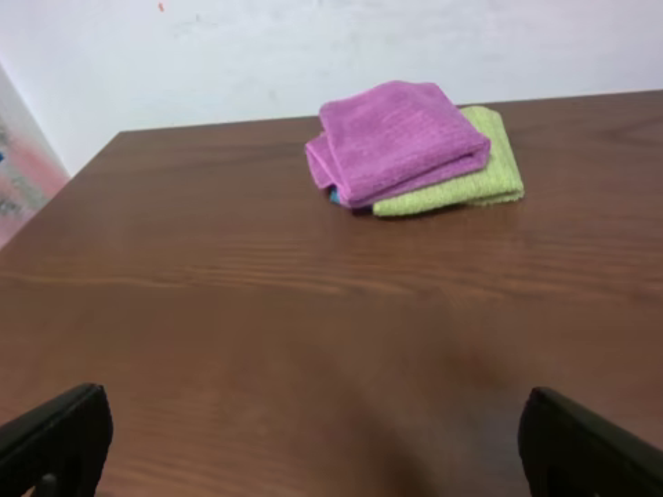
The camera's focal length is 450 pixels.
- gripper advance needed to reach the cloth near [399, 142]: 36.5 centimetres.
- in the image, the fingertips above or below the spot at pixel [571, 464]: Above.
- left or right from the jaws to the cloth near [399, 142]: Right.
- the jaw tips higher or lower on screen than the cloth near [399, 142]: Lower.
